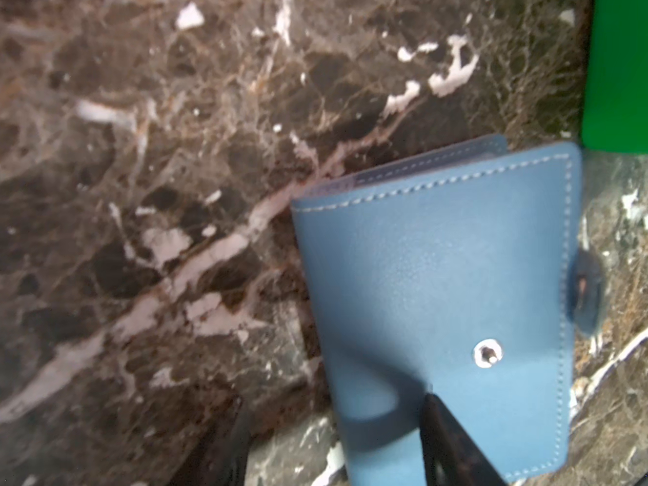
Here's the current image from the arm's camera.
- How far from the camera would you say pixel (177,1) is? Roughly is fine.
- 74 millimetres.
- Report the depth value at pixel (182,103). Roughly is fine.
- 79 millimetres.
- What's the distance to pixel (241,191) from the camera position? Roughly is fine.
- 88 millimetres.
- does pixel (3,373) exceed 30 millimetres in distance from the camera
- Yes.
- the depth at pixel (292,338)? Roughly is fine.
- 102 millimetres.
